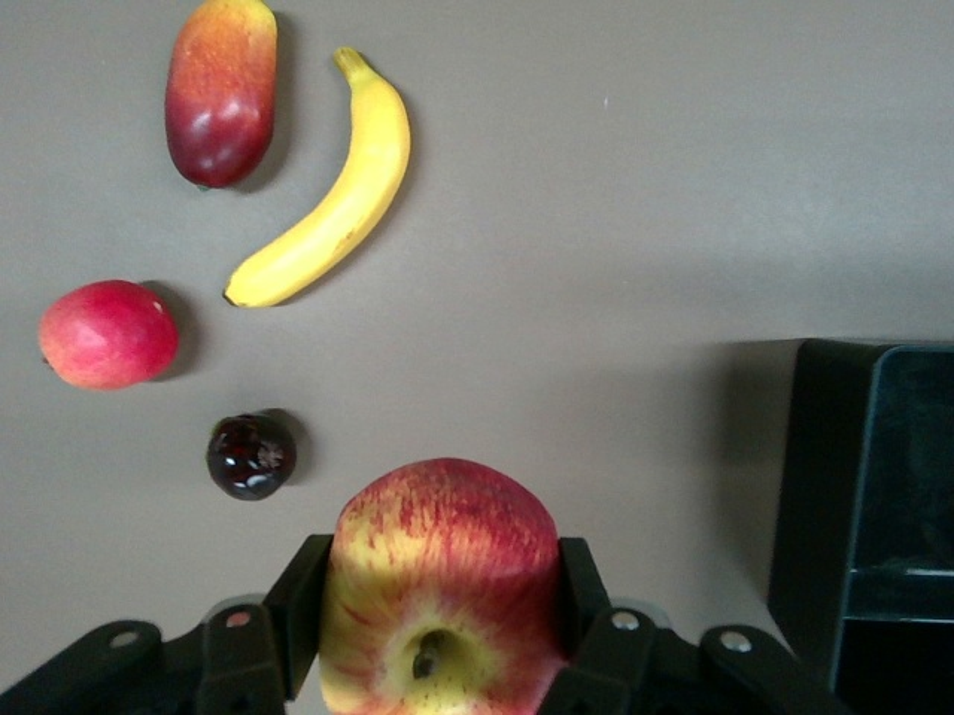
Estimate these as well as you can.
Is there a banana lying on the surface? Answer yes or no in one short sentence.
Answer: Yes, a banana is lying on the surface.
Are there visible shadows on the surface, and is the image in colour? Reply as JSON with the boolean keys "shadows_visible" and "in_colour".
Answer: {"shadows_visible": true, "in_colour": true}
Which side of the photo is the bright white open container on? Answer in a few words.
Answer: Right side, but it's black.
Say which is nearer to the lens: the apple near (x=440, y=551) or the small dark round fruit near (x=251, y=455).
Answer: The apple
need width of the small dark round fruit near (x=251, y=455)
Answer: Around 6.0 centimetres
